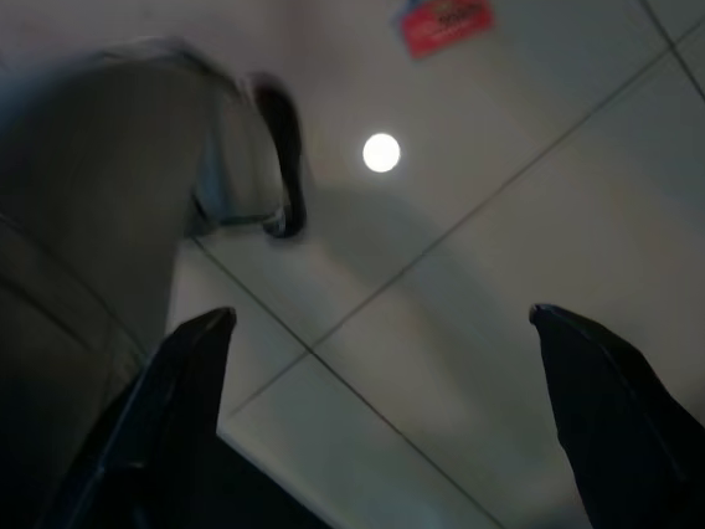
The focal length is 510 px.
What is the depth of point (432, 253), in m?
0.656
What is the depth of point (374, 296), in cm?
67.2
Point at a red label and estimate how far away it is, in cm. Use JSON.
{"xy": [451, 18], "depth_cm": 57.4}
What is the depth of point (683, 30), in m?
0.588
